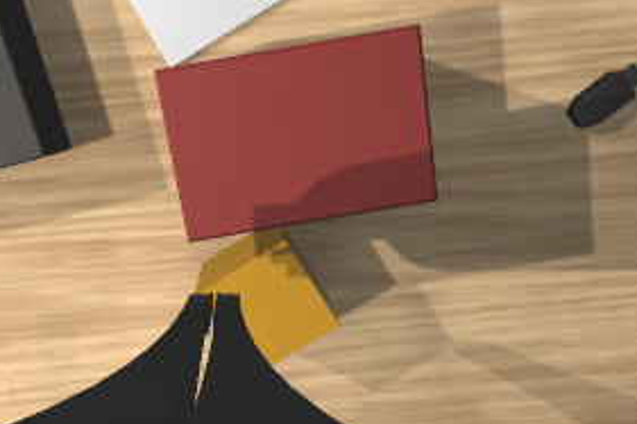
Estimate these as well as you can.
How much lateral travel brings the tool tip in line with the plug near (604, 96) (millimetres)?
right by 144 mm
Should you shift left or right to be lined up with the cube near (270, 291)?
right
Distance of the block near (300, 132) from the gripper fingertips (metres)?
approximately 0.05 m
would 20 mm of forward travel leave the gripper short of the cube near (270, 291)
yes
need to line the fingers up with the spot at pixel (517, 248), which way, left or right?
right
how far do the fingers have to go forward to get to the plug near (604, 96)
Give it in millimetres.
approximately 63 mm
